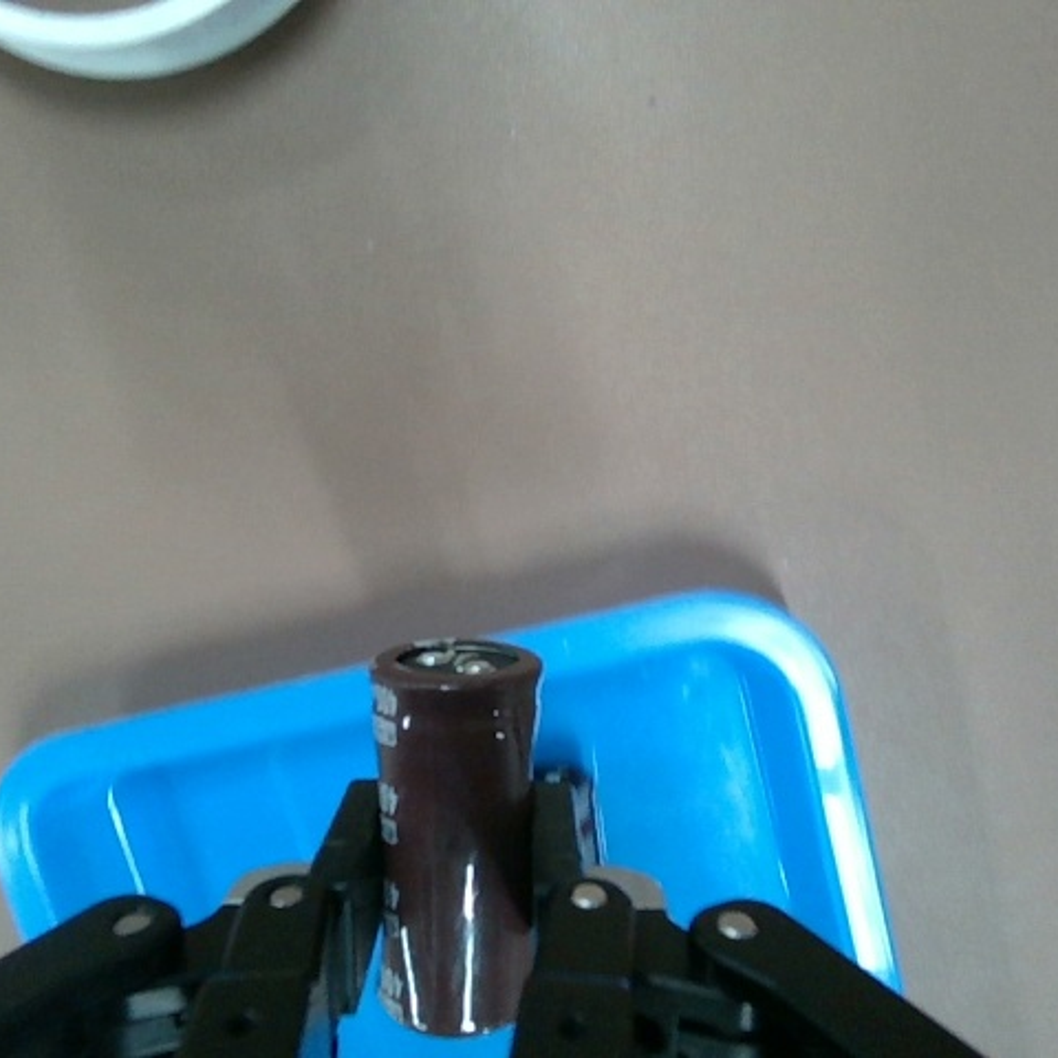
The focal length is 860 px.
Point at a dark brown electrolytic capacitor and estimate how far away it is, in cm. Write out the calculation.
Position in the image: (452, 699)
Opposite edges: (384, 837), (527, 837)
Apparent size = 527 - 384 = 143 px
Real size ≈ 2.4 cm
Distance = focal length * real size / apparent size = 860 * 2.4 / 143 = 14.4 cm
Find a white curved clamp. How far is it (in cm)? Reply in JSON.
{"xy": [159, 38], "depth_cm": 22.6}
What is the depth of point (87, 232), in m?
0.26
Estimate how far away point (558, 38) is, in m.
0.24
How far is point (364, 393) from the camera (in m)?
0.26
